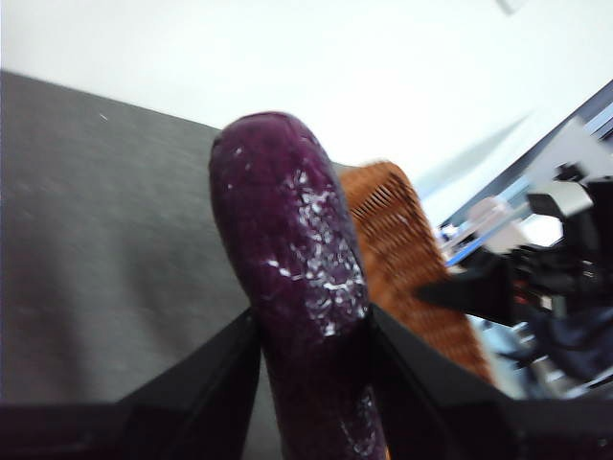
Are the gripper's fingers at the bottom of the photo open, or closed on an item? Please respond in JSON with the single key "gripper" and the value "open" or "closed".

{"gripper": "closed"}

What distance separates the surface at (x=574, y=27) from the camera in cm? No need to be exact. Don't use digits.

ninety-nine centimetres

What's the distance to the surface at (x=534, y=290) from the camera position in cm? No need to be exact. Don't use digits.

thirty-eight centimetres

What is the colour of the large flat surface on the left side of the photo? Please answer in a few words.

Dark grey.

Please report the distance between the lens and the eggplant at (x=292, y=260). [cm] No need to be exact. Don't use digits.

ten centimetres

Is the surface at (x=120, y=331) in excess of 20 centimetres from the lens?

yes

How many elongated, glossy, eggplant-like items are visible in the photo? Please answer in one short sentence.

There is one such item visible.

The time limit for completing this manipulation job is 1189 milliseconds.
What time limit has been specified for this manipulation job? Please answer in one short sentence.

The specified time limit is 1189 milliseconds.

